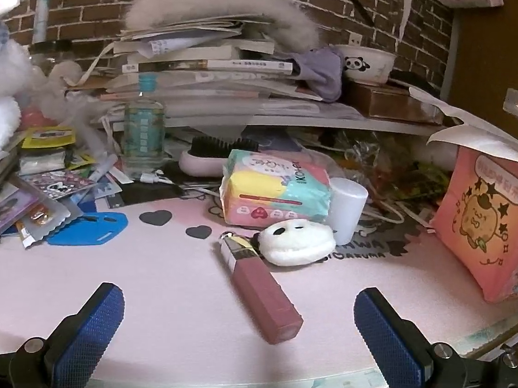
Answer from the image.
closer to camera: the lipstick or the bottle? the lipstick
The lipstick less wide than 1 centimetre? no
